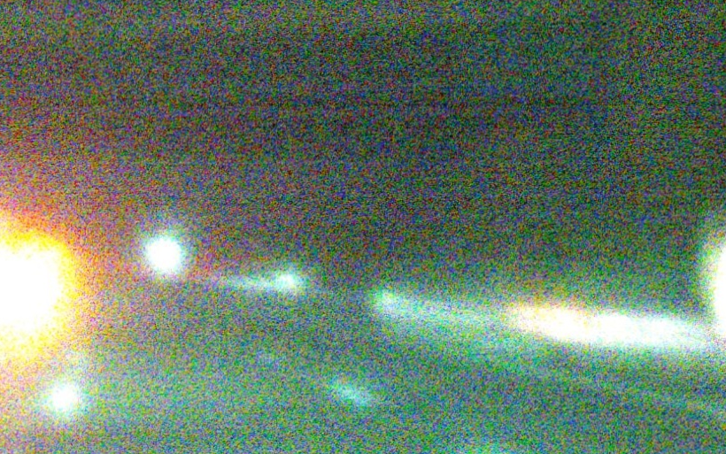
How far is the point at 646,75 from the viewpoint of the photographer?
60.5 metres

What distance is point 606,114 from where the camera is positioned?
60.5 metres

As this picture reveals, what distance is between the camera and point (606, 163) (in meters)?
60.9

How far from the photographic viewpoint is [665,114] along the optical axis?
60.1 m

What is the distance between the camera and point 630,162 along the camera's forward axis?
2381 inches

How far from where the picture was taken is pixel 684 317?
139ft

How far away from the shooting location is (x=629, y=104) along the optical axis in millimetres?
60337

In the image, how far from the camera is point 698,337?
139 feet

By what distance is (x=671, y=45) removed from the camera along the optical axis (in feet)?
196
